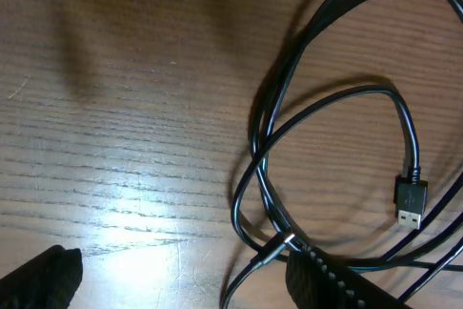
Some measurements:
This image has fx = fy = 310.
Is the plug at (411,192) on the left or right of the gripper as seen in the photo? It's right for the plug at (411,192).
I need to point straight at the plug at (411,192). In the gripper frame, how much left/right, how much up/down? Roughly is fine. It's 0.14 metres to the right and 0.03 metres down in the gripper's frame.
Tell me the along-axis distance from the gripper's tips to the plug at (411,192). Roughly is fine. Approx. 0.09 metres.
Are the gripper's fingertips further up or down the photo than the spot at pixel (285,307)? In the photo, the gripper's fingertips appear further up.
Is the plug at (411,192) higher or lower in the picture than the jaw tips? The plug at (411,192) is higher in the picture.
